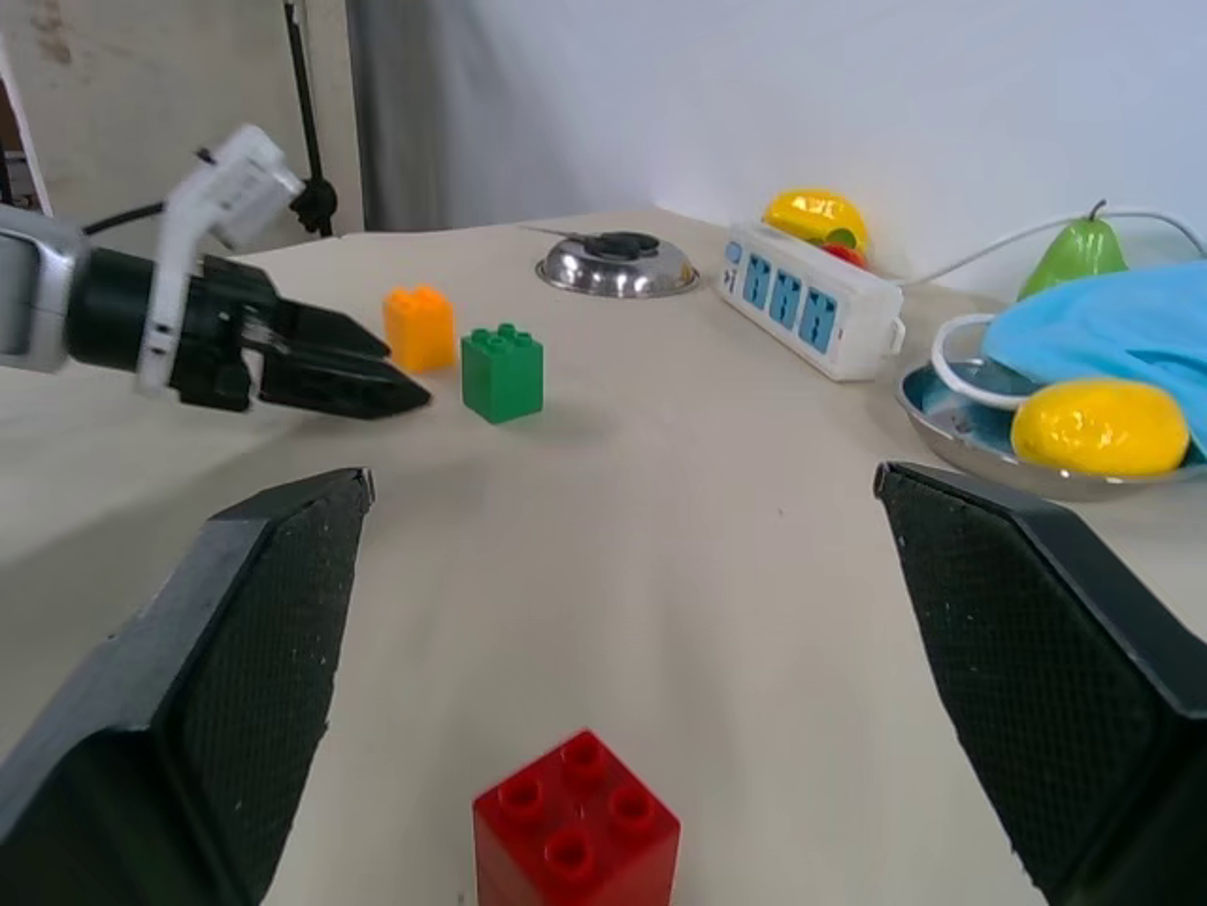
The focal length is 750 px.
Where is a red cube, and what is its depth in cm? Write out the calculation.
Position in the image: (578, 829)
Edge pixels: (474, 818), (677, 818)
Span in the image = 677 - 474 = 203 px
Real span: about 4.2 cm
Distance from the camera = focal length * real span / span in the image = 750 * 4.2 / 203 = 15.5 cm
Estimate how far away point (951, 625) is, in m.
0.085
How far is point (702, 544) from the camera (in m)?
0.301
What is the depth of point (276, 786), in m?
0.070
